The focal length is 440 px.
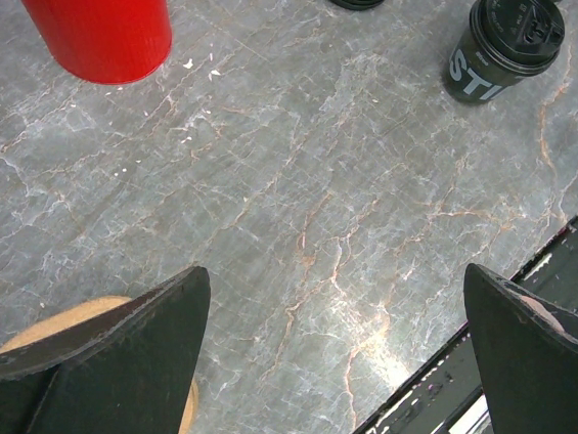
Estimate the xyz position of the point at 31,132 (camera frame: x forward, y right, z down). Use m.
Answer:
(0.391, -0.211, -0.070)

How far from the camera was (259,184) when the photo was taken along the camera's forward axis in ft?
1.328

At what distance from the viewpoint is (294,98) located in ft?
1.423

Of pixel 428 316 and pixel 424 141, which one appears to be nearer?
pixel 428 316

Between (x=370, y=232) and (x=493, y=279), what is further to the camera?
(x=370, y=232)

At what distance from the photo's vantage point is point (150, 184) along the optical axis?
39.2 centimetres

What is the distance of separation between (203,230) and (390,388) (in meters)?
0.209

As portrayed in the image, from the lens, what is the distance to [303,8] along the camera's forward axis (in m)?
0.465

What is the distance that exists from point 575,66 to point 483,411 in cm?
42.2

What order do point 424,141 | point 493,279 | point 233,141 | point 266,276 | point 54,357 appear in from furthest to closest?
point 424,141 > point 233,141 > point 266,276 > point 493,279 > point 54,357

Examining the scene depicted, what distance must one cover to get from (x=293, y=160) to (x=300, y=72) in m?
0.096

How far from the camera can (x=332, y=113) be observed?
0.436 meters

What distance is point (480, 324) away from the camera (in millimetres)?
124

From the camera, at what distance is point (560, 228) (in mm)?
437

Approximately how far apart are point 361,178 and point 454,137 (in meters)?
0.118

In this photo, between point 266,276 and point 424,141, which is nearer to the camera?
point 266,276

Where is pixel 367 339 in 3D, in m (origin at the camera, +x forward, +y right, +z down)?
(0.380, 0.069, 0.107)

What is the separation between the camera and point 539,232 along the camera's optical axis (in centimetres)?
43.2

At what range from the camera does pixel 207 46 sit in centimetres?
43.6

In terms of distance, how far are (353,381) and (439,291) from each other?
0.115 m

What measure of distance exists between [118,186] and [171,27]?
161mm

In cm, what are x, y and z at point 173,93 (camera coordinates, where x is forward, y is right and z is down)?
(41.8, -10.4, -11.2)

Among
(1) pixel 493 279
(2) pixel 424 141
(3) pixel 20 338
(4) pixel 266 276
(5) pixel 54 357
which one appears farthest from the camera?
(2) pixel 424 141
